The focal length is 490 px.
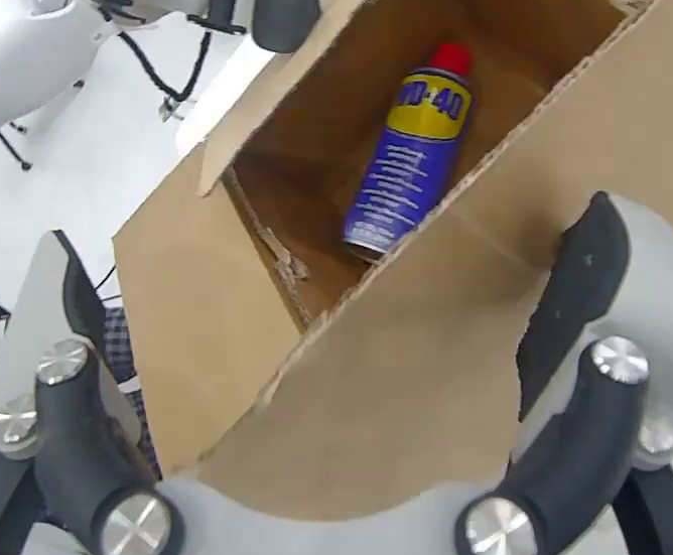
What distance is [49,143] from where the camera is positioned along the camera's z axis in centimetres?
253.7

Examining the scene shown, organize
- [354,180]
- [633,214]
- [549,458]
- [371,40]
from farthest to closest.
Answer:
[354,180], [371,40], [633,214], [549,458]

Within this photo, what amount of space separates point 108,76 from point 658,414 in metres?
2.83

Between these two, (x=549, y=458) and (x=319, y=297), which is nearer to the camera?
(x=549, y=458)

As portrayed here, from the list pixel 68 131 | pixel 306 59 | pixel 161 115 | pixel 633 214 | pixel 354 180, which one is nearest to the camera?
pixel 633 214

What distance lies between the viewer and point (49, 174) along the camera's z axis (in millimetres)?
2393

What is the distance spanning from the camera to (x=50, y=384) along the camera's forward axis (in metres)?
0.08

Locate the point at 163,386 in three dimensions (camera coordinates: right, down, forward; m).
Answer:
(-0.112, 0.069, 0.317)

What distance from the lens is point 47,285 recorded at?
9.7cm

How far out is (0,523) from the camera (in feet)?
0.25

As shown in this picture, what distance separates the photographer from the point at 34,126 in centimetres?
272.5

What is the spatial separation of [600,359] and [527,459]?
0.02 meters

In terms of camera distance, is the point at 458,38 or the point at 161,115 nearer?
the point at 458,38

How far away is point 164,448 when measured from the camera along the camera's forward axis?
30.1 centimetres

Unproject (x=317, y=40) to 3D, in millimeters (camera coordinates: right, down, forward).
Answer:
(-14, -144, 277)

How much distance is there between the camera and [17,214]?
2.50 m

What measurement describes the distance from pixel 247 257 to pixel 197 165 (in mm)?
108

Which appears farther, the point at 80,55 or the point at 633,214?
the point at 80,55

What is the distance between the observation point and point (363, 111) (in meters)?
0.42

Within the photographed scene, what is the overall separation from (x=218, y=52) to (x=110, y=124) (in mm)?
699

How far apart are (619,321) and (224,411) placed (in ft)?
0.80

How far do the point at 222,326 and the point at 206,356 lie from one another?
0.02 metres

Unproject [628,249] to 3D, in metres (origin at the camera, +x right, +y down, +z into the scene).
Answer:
(0.049, -0.004, 0.080)
